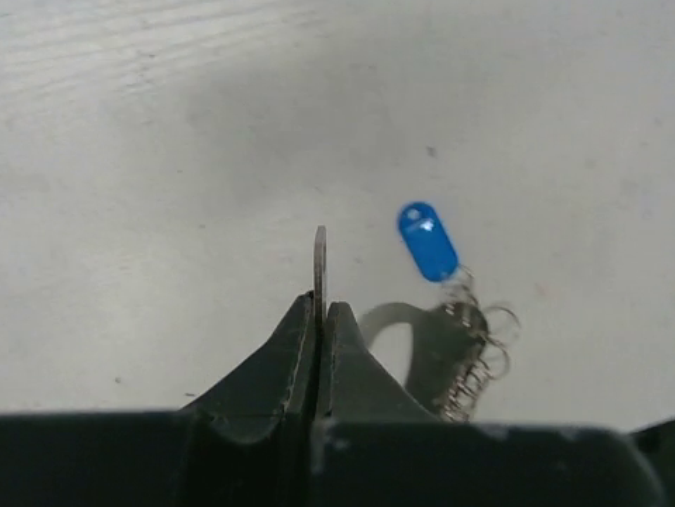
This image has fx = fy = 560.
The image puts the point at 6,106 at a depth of 24.8 cm.
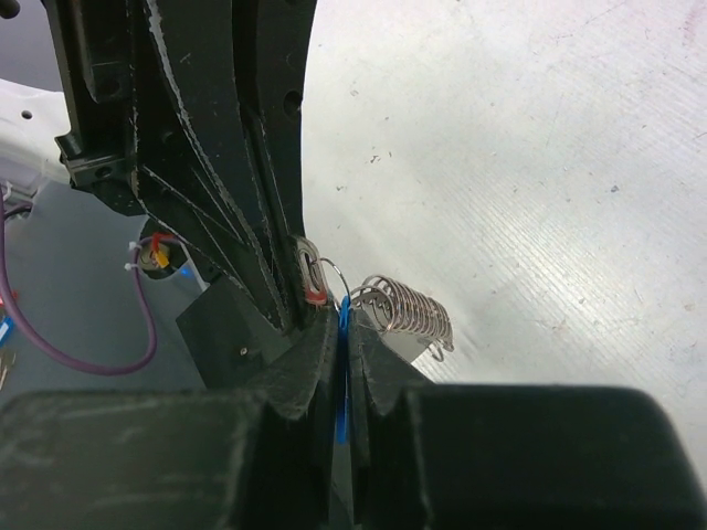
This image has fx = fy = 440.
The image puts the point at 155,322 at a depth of 48.0 cm.
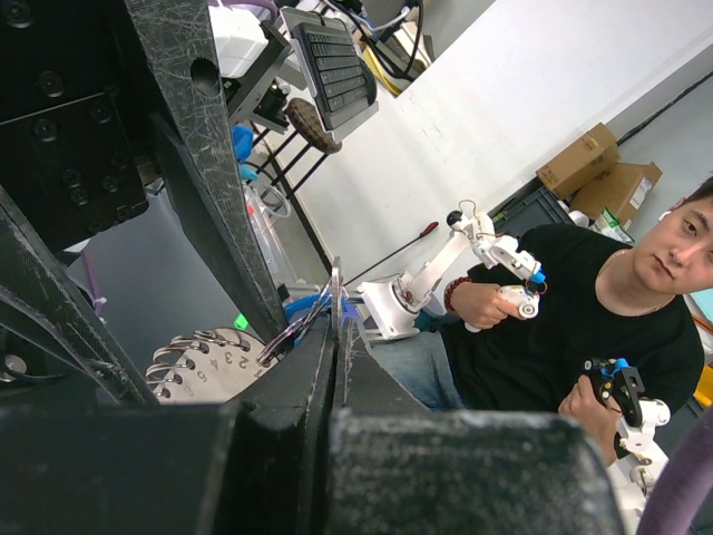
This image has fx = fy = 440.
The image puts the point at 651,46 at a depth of 182.5 cm.
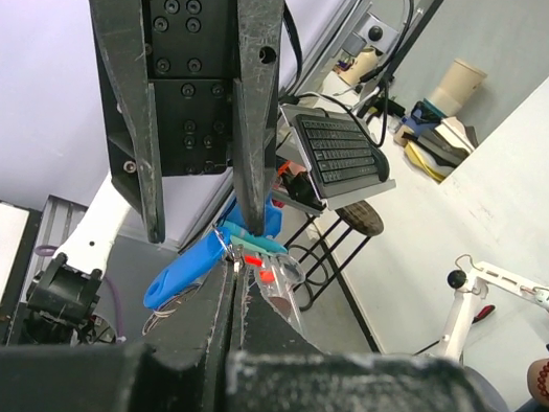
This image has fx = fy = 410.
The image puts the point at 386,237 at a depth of 274.3 cm.
